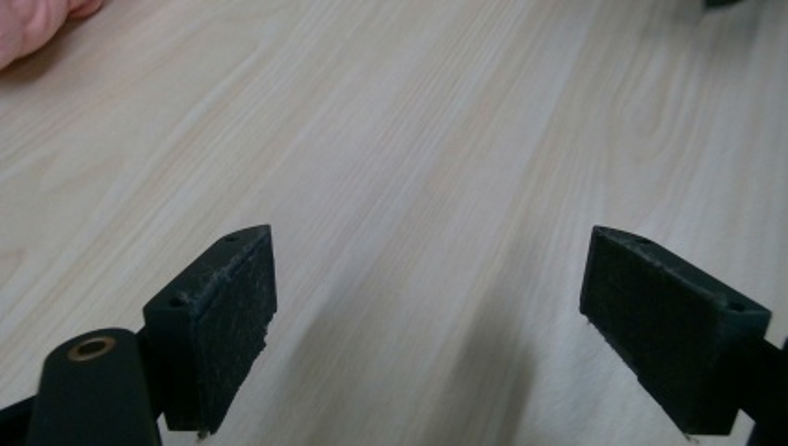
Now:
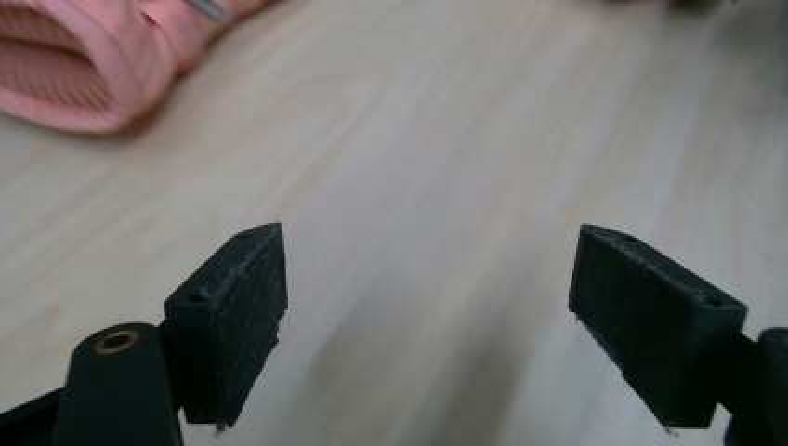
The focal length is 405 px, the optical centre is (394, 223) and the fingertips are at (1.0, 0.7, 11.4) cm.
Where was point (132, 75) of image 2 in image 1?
[12, 6]
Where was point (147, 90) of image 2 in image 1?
[32, 25]
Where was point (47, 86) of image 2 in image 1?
out of view
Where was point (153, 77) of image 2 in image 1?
[39, 11]
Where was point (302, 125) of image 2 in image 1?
[207, 62]
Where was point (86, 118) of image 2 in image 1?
out of view
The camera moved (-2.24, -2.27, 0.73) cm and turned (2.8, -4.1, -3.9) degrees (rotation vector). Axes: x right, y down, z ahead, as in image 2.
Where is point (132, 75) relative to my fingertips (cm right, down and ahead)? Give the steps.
In image 1: (12, 6)
Lens distortion: small
With the camera's turn undone = (12, 6) rotated by (-2.8, 4.1, 3.9) degrees = (85, 20)
Disparity in y = 20 - 75 = -55 px
Pixels from centre = 20 - 223 = -203 px
Depth = (focal length · move down - pixels from centre · move ahead) / disparity = (405 · (-2.27) - (-203) · 0.73) / (-55) = (-919.35 - (-148.19)) / (-55) = -771.16 / (-55) = 14.0 cm
Right of the camera = (x - centre x) · depth / focal length = (132 - 394) · 14.0 / 405 = -9.1 cm
Down from the camera = (y - centre y) · depth / focal length = (75 - 223) · 14.0 / 405 = -5.1 cm
From the fingertips = (right, down, depth) - fingertips = (-9.1, -5.1, 14.0) - (1.0, 0.7, 11.4) = (-10.1, -5.8, 2.6) cm
Would closing now pinch that exact spot? no
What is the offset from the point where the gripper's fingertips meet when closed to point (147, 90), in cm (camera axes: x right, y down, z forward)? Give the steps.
In image 1: (32, 25)
Lens distortion: small
With the camera's turn undone = (32, 25) rotated by (-2.8, 4.1, 3.9) degrees = (101, 38)
Disparity in y = 38 - 90 = -52 px
Pixels from centre = 38 - 223 = -185 px
Depth = (focal length · move down - pixels from centre · move ahead) / disparity = (405 · (-2.27) - (-185) · 0.73) / (-52) = (-919.35 - (-135.05)) / (-52) = -784.3 / (-52) = 15.1 cm
Right of the camera = (x - centre x) · depth / focal length = (147 - 394) · 15.1 / 405 = -9.2 cm
Down from the camera = (y - centre y) · depth / focal length = (90 - 223) · 15.1 / 405 = -5.0 cm
From the fingertips = (right, down, depth) - fingertips = (-9.2, -5.0, 15.1) - (1.0, 0.7, 11.4) = (-10.2, -5.7, 3.7) cm
Would closing now pinch that exact spot? no
